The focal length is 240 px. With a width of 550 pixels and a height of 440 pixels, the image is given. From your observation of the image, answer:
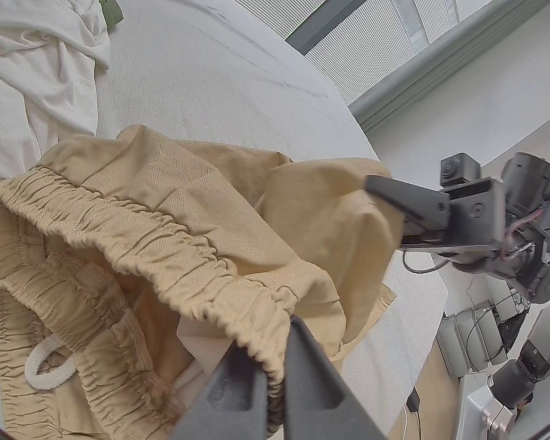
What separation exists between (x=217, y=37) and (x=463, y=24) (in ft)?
6.162

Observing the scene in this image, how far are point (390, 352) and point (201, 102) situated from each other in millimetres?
484

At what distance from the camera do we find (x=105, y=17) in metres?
0.192

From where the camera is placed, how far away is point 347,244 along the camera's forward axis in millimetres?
153

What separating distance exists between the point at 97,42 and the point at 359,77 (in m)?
1.767

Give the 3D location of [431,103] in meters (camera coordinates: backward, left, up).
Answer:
(-1.649, -1.298, 0.919)

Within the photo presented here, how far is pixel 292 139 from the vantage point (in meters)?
0.456

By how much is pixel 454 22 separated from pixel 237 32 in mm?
1748

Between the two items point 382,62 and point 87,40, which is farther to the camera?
point 382,62

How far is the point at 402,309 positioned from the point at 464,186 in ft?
1.325

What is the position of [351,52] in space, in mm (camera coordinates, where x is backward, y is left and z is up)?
(-1300, -502, 1059)

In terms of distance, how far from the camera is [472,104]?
1.457 m

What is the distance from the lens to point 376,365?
318 mm

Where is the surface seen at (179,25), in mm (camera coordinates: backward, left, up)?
(-346, 177, 354)

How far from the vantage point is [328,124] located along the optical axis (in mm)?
721

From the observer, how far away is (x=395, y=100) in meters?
1.663

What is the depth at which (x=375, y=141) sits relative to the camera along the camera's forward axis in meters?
1.948

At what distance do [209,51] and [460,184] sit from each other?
45.1 centimetres

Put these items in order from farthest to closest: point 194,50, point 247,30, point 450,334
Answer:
1. point 450,334
2. point 247,30
3. point 194,50

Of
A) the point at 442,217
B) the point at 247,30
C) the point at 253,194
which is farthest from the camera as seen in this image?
the point at 247,30

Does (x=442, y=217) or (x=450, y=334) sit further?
(x=450, y=334)

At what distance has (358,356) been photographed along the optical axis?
298 millimetres

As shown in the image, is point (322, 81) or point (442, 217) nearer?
point (442, 217)
